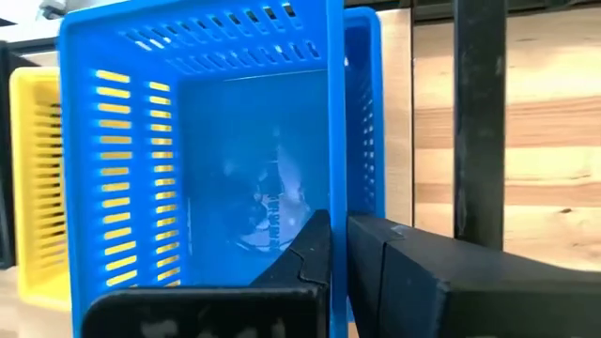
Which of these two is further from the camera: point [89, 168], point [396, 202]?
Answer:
point [396, 202]
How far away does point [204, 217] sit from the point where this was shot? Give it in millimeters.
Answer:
210
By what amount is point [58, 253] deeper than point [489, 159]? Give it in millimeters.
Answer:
152
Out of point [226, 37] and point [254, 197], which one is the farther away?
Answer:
point [254, 197]
